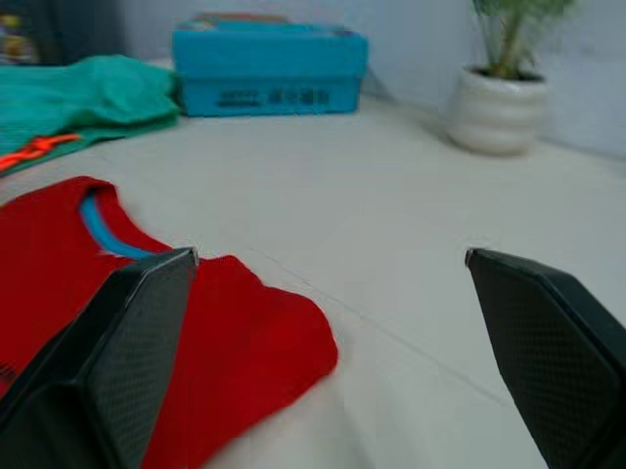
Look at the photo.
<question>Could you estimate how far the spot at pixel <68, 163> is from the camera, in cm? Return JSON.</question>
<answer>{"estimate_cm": 38.7}</answer>
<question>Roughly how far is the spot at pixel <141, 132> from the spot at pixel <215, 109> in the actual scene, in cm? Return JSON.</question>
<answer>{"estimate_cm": 9.7}</answer>
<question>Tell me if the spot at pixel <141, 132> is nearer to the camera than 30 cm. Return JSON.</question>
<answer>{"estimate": false}</answer>
